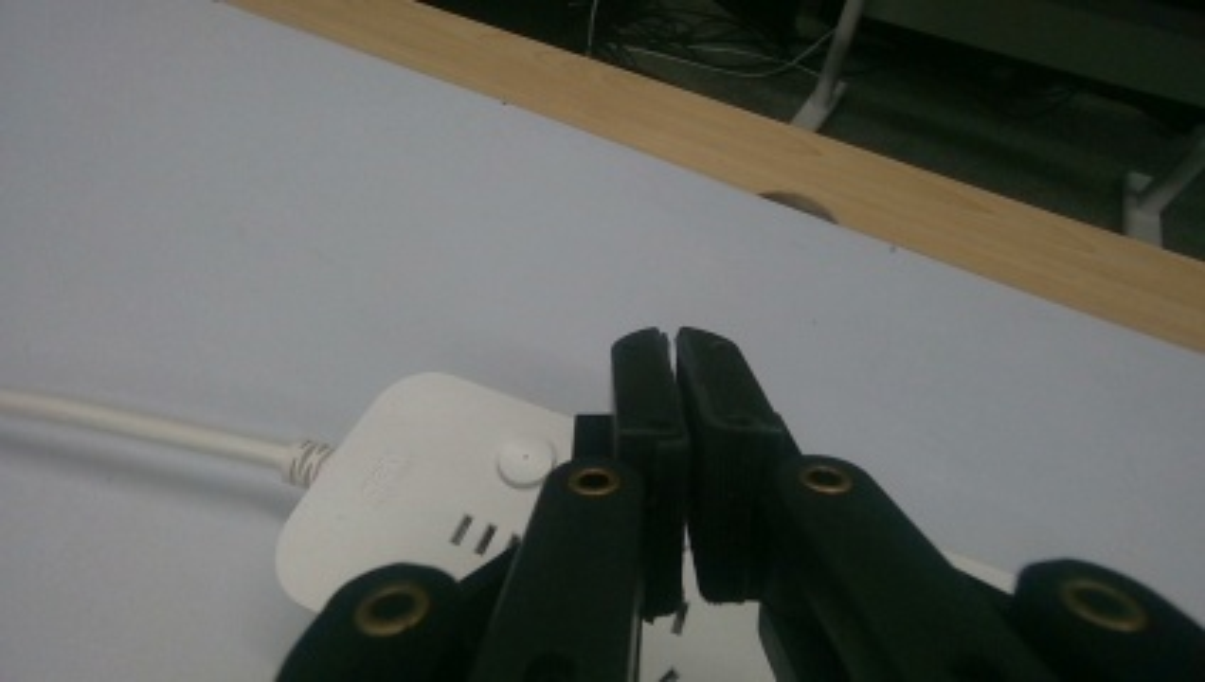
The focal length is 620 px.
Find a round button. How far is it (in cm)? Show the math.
Pixel: (530, 453)
Edges: (527, 439), (527, 487)
Apparent size = 487 − 439 = 48 px
True size ≈ 1.2 cm
Depth = focal length × true size ÷ apparent size = 620 × 1.2 ÷ 48 = 15.5 cm
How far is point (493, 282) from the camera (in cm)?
23.7
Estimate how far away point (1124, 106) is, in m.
1.701
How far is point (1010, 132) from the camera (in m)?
1.581
